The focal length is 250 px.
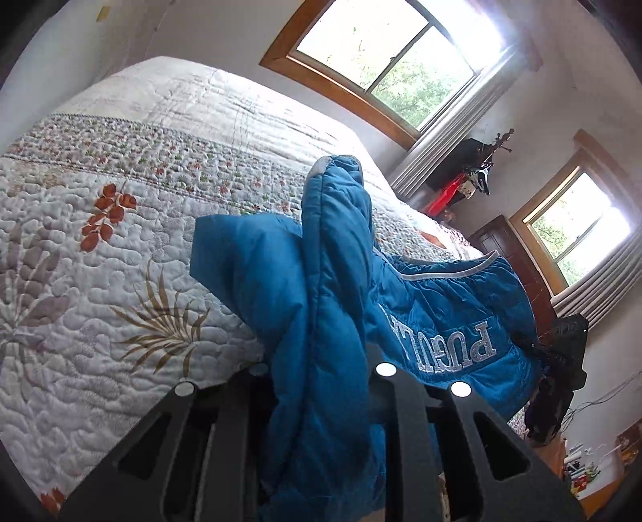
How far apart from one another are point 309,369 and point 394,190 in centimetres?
229.0

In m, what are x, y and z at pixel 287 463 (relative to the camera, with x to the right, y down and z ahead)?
(-0.011, 0.066, 0.061)

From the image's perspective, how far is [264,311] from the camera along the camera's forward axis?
0.089 metres

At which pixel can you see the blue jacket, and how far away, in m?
[329,304], 0.089 m

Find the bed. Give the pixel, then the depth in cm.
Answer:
(120, 249), 18.6 cm

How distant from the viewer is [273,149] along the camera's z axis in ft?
1.598

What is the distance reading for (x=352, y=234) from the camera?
10.7cm

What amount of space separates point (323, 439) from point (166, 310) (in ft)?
0.621

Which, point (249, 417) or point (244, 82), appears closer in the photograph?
point (249, 417)

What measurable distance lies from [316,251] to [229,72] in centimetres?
175.2

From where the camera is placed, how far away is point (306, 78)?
1367mm

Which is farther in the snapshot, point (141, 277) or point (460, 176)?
point (460, 176)

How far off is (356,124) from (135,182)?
6.093 feet

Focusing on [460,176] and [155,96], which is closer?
[155,96]

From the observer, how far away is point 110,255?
17.5cm

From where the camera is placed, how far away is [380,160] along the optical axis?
2.023 meters

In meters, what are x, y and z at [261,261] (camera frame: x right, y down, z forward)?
(-0.025, -0.001, 0.098)

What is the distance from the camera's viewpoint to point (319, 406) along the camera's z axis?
69 mm

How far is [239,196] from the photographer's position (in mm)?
334
